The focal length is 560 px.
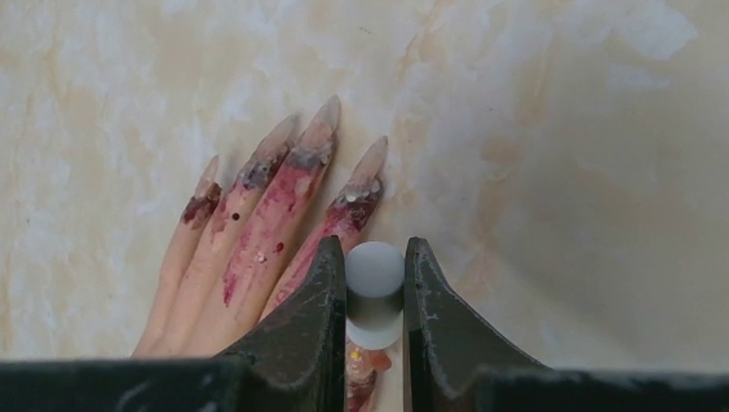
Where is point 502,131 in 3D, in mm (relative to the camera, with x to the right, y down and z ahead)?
(39, -21, 153)

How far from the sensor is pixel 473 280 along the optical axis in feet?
0.534

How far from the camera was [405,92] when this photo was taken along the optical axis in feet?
0.562

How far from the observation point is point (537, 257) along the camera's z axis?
150mm

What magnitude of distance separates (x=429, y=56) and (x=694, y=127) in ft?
0.247

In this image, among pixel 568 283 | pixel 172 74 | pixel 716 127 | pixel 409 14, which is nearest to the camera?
pixel 716 127

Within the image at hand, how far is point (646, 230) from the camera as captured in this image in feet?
0.436

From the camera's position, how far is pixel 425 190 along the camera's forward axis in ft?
0.557

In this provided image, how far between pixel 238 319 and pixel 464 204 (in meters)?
0.079

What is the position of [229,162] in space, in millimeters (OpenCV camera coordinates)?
(-53, -18, 223)

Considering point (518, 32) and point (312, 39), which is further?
point (312, 39)

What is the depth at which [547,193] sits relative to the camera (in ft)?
0.482

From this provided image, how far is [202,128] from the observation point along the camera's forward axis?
23.1cm

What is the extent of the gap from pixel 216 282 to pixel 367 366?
0.056 m

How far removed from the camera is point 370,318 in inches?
5.36

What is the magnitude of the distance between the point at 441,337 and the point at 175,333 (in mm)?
137

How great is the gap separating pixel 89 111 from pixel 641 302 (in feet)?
0.859

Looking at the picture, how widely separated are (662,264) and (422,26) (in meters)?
0.094

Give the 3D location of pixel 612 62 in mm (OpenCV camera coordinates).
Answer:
(62, -36, 134)

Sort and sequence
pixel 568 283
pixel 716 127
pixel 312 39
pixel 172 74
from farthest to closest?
pixel 172 74 → pixel 312 39 → pixel 568 283 → pixel 716 127

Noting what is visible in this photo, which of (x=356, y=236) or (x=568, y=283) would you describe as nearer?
(x=568, y=283)

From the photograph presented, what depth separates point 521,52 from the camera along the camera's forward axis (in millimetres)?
148

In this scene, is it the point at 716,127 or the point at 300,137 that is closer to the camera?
the point at 716,127
